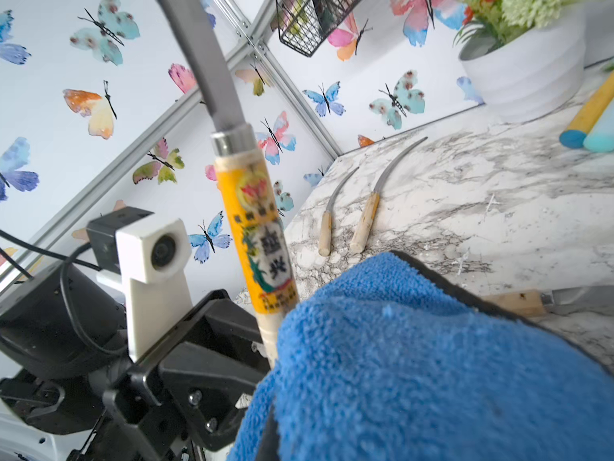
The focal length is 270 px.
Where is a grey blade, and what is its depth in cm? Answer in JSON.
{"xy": [398, 158], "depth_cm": 55.4}
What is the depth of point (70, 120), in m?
0.578
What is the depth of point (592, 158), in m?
0.282
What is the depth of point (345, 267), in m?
0.459
